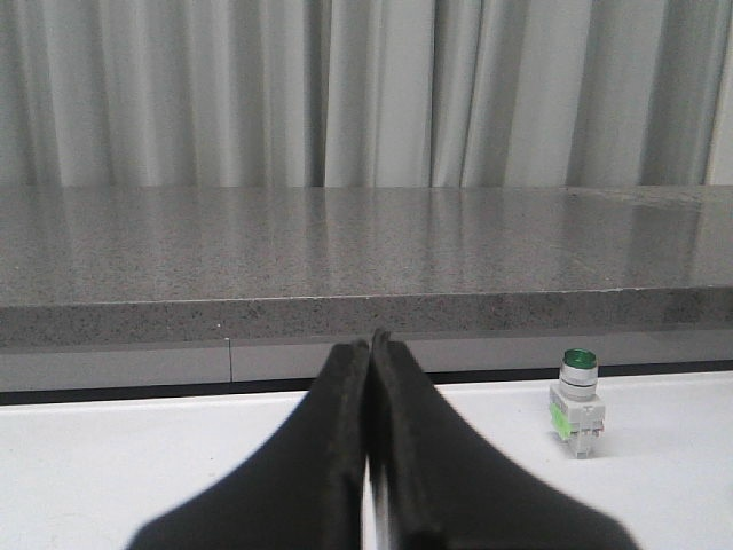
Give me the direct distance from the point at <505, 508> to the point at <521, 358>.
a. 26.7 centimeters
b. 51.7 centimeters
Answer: b. 51.7 centimeters
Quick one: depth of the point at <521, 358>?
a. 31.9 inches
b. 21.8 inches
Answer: b. 21.8 inches
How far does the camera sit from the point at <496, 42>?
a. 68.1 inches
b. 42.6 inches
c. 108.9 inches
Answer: b. 42.6 inches
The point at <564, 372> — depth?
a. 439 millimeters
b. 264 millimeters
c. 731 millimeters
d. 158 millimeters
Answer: a. 439 millimeters
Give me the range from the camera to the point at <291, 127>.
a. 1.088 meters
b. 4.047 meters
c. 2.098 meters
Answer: a. 1.088 meters
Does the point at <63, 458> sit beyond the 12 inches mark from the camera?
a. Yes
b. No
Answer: a. Yes
